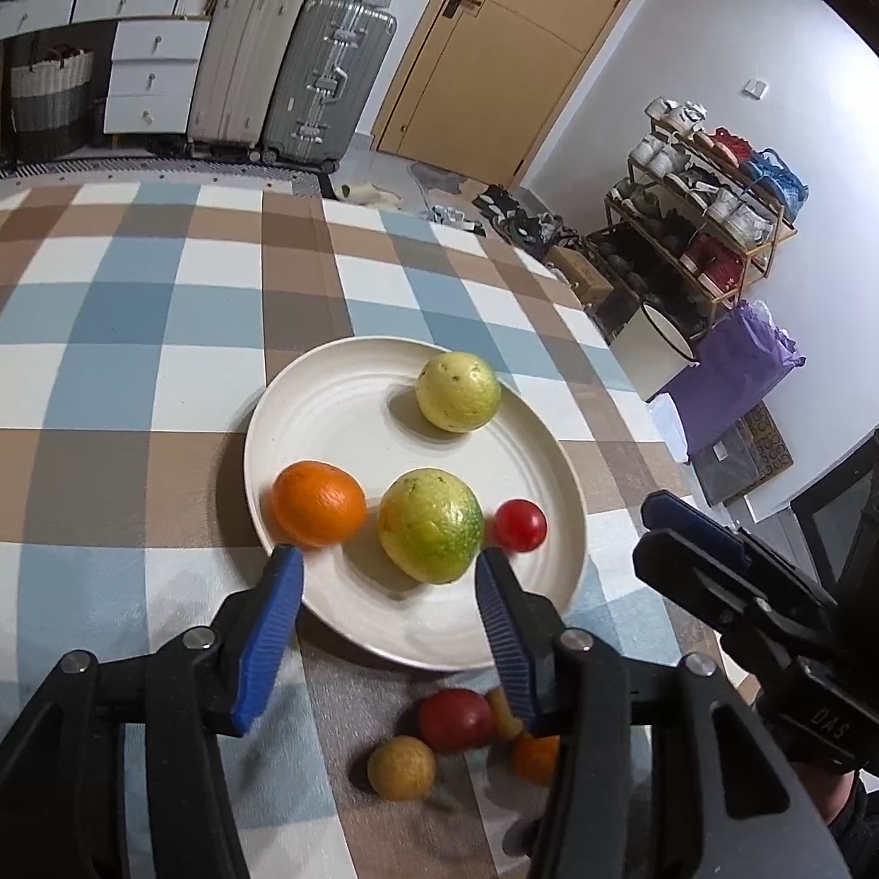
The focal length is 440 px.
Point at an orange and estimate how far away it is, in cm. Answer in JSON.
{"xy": [533, 758], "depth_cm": 14.9}
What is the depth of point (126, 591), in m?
0.155
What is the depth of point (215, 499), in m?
0.197
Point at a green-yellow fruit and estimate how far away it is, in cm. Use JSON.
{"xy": [430, 525], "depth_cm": 17.8}
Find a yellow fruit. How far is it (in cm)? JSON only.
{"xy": [459, 391], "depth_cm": 23.9}
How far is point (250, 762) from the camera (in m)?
0.135
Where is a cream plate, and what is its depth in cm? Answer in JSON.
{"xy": [346, 423], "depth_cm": 24.7}
